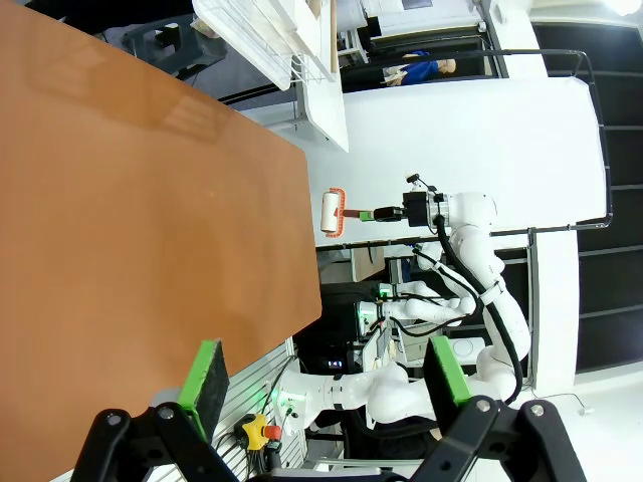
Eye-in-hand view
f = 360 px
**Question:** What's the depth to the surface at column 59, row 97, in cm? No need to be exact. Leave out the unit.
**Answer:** 35

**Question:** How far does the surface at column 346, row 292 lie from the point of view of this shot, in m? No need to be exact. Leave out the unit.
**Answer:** 2.07

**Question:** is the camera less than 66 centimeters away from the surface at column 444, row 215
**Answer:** no

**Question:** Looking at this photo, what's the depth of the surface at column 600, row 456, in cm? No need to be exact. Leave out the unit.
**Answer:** 190

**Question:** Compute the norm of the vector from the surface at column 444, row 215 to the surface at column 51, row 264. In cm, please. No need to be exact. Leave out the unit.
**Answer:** 82

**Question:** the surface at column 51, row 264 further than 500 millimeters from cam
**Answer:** no

